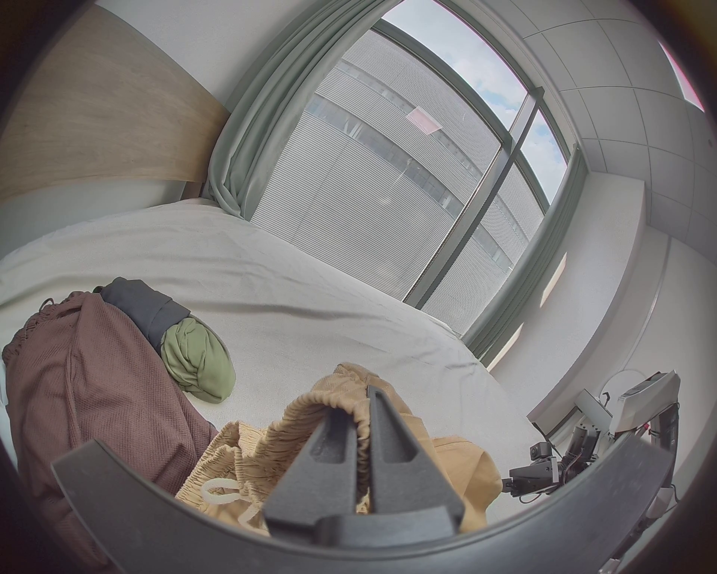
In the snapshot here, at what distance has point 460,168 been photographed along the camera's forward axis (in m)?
1.220

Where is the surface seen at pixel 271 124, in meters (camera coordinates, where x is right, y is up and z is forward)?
(-0.425, 0.799, 0.727)

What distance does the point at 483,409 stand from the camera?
0.570 m

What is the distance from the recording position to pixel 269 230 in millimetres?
1122

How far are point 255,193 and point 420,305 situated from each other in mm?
1338

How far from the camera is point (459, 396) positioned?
57.4 cm

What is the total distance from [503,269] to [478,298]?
1.235 ft

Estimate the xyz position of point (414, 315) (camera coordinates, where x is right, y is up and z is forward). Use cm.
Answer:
(36.1, -18.2, 121.3)

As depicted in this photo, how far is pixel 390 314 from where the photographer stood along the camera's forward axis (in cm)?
96.6

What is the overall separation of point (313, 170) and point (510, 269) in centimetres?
189.5

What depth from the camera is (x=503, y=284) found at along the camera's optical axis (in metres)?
1.543

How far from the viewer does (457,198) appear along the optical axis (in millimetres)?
1318

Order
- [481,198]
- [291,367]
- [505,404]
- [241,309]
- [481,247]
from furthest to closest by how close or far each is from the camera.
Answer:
[481,247]
[481,198]
[505,404]
[241,309]
[291,367]

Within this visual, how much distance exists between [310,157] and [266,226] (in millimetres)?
495

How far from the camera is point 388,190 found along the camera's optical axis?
1192 mm

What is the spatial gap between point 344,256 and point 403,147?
84.2 cm

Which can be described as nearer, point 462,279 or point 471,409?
point 471,409

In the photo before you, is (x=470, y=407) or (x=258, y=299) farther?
(x=470, y=407)

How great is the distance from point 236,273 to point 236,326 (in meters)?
0.208

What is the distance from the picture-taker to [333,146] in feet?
3.296

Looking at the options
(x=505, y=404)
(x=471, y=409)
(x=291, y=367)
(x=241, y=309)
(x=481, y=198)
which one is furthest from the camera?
(x=481, y=198)

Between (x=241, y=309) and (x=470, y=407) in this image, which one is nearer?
(x=241, y=309)

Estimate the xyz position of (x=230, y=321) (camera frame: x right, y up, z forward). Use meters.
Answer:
(-0.253, -0.070, 0.339)
